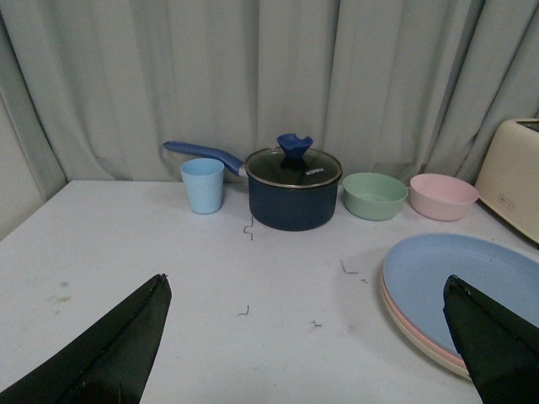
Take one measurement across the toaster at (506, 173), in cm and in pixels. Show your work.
Actual size ≈ 18.3 cm
Edge pixels: (506, 120), (506, 221)
Apparent size = 221 - 120 = 101 px
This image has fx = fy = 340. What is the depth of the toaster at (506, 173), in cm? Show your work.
Depth = focal length · actual size / apparent size = 340 · 18.3 / 101 = 61.6 cm
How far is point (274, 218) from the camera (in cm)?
56.2
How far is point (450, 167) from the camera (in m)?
0.686
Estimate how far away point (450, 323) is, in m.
0.097
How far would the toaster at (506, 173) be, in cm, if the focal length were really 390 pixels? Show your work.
Depth = focal length · actual size / apparent size = 390 · 18.3 / 101 = 70.7 cm
